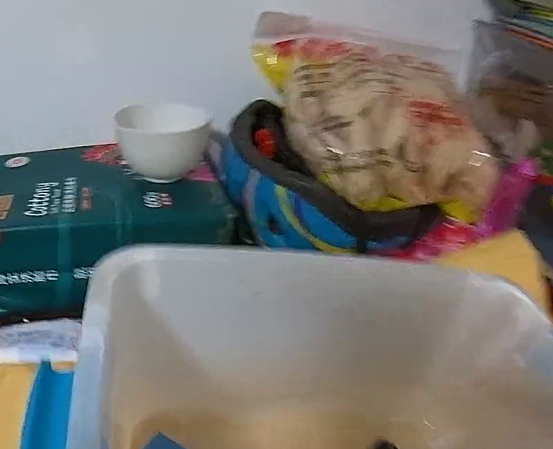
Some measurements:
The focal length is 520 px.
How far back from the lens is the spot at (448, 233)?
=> 0.537 m
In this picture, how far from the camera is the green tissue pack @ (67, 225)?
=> 0.421 m
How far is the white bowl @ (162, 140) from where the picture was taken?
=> 0.470 m
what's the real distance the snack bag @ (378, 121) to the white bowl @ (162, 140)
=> 0.211 m
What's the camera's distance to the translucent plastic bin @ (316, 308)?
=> 0.303 m
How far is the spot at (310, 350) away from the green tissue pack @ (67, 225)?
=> 0.238 m
